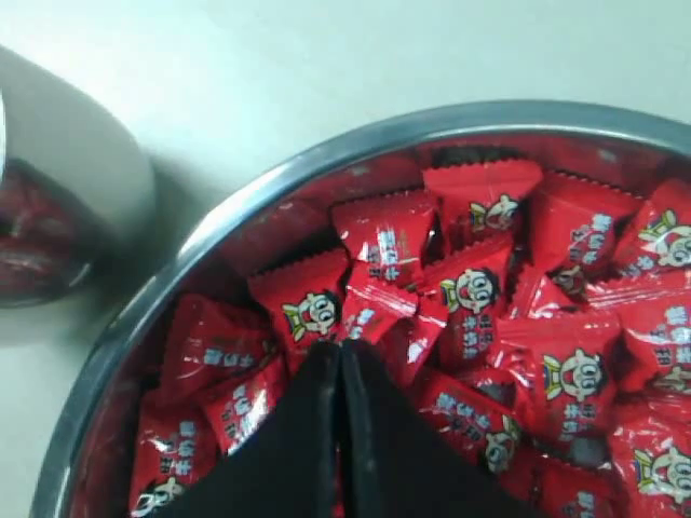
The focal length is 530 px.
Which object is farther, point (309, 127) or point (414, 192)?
point (309, 127)

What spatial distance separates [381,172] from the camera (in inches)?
5.48

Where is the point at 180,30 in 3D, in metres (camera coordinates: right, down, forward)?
(-0.056, -0.071, 0.184)

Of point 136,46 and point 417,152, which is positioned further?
point 136,46

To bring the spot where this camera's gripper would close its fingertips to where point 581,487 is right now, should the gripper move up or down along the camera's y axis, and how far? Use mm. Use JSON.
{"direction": "down", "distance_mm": 33}

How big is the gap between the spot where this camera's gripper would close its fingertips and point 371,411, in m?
0.035

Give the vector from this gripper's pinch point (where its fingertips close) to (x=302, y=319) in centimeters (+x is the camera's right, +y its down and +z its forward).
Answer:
(-1.1, -0.9, 2.5)

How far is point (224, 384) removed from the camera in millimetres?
143

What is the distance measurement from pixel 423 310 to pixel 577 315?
0.038m

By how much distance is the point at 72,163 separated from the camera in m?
0.118

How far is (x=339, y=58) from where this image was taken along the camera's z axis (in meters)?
0.176

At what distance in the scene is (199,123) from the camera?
178 millimetres

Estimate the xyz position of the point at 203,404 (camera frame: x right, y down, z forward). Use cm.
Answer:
(-3.8, 4.5, 14.5)

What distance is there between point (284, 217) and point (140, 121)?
0.246ft

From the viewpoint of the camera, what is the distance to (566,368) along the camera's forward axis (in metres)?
0.131

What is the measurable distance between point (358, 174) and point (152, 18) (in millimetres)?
103

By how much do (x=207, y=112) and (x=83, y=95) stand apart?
4.4cm

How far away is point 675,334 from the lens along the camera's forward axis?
0.128m

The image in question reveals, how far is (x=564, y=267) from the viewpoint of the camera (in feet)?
0.467

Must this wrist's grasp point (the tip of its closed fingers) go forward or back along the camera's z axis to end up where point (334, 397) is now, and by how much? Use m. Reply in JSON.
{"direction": "back", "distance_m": 0.029}

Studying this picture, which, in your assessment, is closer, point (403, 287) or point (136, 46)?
point (403, 287)

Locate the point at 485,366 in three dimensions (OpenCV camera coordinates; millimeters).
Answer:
(38, 35, 143)

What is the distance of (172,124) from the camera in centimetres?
17.9

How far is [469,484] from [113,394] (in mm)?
98
